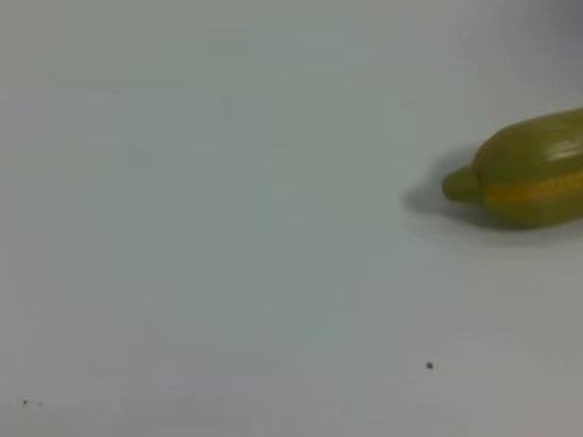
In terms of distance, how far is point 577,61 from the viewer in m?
0.455

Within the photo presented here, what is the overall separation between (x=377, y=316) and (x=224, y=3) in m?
0.208

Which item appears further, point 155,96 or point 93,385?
point 155,96

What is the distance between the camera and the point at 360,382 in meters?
0.347

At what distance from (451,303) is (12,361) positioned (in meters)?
0.173

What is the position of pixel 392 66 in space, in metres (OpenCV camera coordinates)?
(0.051, -0.076, 0.453)

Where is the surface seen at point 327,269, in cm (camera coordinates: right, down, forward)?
(1.5, 2.1, 37.8)

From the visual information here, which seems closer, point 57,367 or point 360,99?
point 57,367

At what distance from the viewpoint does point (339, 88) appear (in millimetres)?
443

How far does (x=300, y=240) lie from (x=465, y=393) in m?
0.091

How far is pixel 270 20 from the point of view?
0.476 metres

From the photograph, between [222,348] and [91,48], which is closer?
[222,348]

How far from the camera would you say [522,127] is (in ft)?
1.209

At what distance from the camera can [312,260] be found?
381 millimetres

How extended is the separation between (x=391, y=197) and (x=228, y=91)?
100 mm

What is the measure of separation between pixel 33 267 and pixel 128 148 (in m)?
0.075

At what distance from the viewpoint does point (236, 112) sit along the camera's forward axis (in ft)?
1.421

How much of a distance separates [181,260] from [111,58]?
0.133 metres

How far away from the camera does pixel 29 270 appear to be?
0.377 meters

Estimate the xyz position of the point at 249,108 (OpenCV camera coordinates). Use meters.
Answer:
(-0.020, -0.053, 0.435)

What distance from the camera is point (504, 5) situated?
18.99 inches
